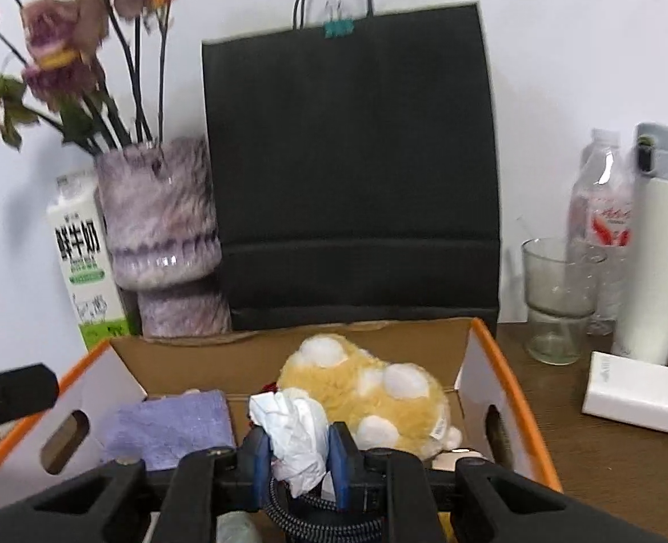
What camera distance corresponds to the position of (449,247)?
1.172 feet

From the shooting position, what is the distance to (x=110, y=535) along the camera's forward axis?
0.179ft

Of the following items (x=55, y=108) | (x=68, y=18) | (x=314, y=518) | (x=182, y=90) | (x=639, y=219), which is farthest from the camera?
(x=182, y=90)

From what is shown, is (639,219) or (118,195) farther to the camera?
(118,195)

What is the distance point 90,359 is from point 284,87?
0.296 meters

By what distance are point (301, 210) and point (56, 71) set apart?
0.838 feet

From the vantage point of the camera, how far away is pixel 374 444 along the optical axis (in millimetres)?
203

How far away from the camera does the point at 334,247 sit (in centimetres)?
38.5

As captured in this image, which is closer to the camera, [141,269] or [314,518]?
[314,518]

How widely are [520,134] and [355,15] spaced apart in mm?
219

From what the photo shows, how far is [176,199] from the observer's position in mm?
395

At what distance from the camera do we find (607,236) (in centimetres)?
38.3

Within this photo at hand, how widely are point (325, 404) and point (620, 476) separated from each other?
8.89 inches

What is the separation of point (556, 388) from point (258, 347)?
0.899 ft

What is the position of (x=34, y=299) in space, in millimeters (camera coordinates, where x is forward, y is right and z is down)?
(614, -525, 33)

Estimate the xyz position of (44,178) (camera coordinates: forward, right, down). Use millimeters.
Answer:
(536, -438, -160)

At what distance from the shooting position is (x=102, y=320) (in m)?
0.467

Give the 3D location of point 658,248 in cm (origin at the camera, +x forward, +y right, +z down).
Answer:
(29.0, 28.2, -3.2)

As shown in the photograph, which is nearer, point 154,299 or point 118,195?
point 118,195

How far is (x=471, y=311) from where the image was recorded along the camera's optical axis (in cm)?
36.8

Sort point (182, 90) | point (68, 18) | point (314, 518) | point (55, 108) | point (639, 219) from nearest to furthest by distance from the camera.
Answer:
point (314, 518) < point (68, 18) < point (639, 219) < point (55, 108) < point (182, 90)

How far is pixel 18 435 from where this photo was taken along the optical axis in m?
0.221

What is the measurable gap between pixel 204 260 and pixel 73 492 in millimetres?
370
